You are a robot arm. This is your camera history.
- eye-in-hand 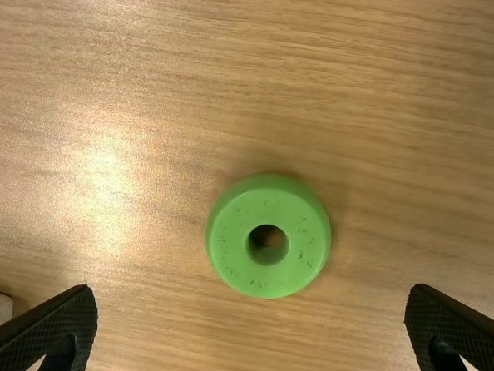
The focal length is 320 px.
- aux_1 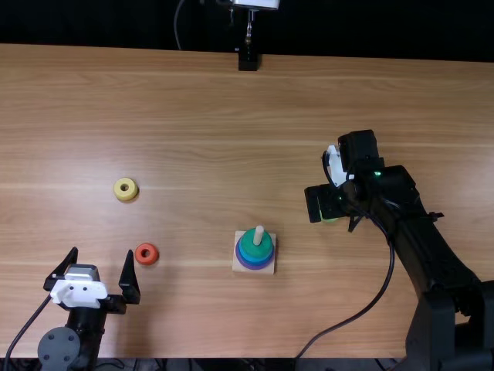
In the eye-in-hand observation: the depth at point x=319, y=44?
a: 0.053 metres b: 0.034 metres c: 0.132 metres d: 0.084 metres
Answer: c
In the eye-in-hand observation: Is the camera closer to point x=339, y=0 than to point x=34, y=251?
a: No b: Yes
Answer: b
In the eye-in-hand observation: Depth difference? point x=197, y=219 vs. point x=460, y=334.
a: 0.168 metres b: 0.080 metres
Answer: b
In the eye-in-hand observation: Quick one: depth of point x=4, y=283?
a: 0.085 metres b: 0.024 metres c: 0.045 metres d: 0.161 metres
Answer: d
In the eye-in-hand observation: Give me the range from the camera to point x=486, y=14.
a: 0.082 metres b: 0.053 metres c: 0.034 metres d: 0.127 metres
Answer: d
